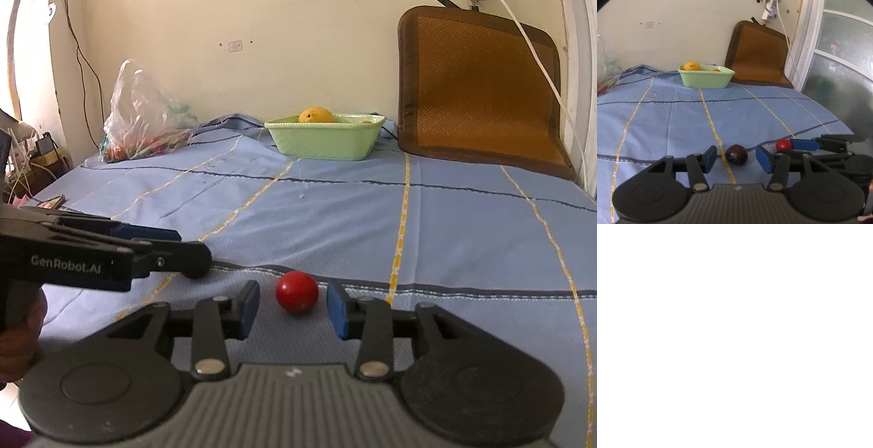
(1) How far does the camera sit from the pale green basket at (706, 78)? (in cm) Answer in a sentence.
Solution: Judging by eye, the pale green basket at (706, 78) is 33.8 cm from the camera.
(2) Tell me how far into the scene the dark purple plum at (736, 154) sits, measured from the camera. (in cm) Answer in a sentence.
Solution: In camera coordinates, the dark purple plum at (736, 154) has a depth of 14.9 cm.
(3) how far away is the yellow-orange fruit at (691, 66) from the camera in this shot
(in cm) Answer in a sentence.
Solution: The distance between the lens and the yellow-orange fruit at (691, 66) is 39.3 cm.
